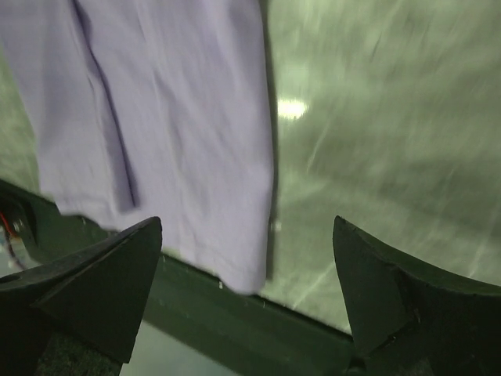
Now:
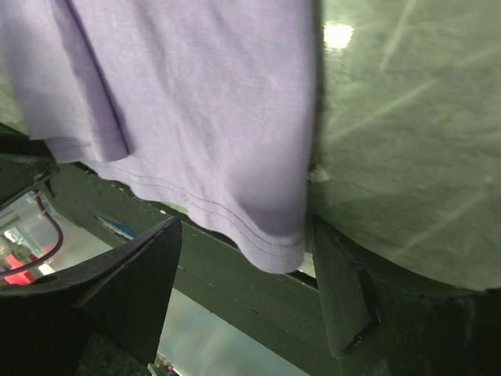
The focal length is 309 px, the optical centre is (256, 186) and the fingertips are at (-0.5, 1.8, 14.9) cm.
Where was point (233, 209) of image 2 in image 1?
[217, 249]
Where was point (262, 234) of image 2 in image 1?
[237, 266]
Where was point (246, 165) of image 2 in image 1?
[229, 220]
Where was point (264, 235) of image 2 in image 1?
[239, 266]
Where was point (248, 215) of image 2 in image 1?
[228, 253]
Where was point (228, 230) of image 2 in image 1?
[212, 264]
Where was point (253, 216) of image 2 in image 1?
[231, 254]
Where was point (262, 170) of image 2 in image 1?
[240, 222]
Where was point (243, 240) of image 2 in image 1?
[223, 270]
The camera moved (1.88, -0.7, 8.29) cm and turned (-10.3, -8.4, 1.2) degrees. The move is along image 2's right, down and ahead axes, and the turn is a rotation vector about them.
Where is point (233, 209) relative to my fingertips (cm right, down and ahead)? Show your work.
Same point in image 1: (217, 249)
Lens distortion: small
Without the rotation = (217, 249) rotated by (10.3, 8.4, -1.2) degrees = (264, 193)
Shift in x = 264 - 233 = 31 px
Pixels from centre = 264 - 256 = 8 px
Depth = (focal length * move right - pixels from centre * move ahead) / shift = (309 * 1.88 - 8 * 8.29) / 31 = (580.92 - 66.32) / 31 = 514.6 / 31 = 16.6 cm
Right of the camera = (x - centre x) * depth / focal length = (233 - 256) * 16.6 / 309 = -1.2 cm
Down from the camera = (y - centre y) * depth / focal length = (209 - 186) * 16.6 / 309 = 1.2 cm
Offset = (right, down, depth) - fingertips = (-1.2, 1.2, 16.6) - (-0.5, 1.8, 14.9) = (-0.7, -0.6, 1.7) cm
Would the fingertips close on that exact spot? no
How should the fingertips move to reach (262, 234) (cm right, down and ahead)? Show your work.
Same point in image 1: (237, 266)
Lens distortion: small
Without the rotation = (237, 266) rotated by (10.3, 8.4, -1.2) degrees = (283, 209)
Shift in y = 209 - 234 = -25 px
Pixels from centre = 209 - 186 = 23 px
Depth = (focal length * move down - pixels from centre * move ahead) / shift = (309 * (-0.7) - 23 * 8.29) / (-25) = (-216.3 - 190.67) / (-25) = -406.97 / (-25) = 16.3 cm
Right of the camera = (x - centre x) * depth / focal length = (262 - 256) * 16.3 / 309 = 0.3 cm
Down from the camera = (y - centre y) * depth / focal length = (234 - 186) * 16.3 / 309 = 2.5 cm
Offset = (right, down, depth) - fingertips = (0.3, 2.5, 16.3) - (-0.5, 1.8, 14.9) = (0.8, 0.7, 1.4) cm
Would the fingertips close on that exact spot? maybe
